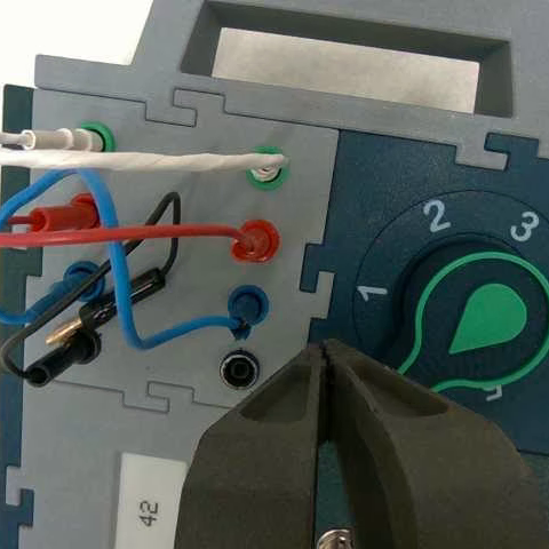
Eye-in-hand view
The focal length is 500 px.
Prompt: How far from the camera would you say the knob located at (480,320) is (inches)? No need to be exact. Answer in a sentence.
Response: By my estimate, the knob located at (480,320) is 6 inches from the camera.

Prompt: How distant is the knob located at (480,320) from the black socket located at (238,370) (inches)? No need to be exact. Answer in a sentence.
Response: The black socket located at (238,370) and the knob located at (480,320) sit about 3 inches from each other.

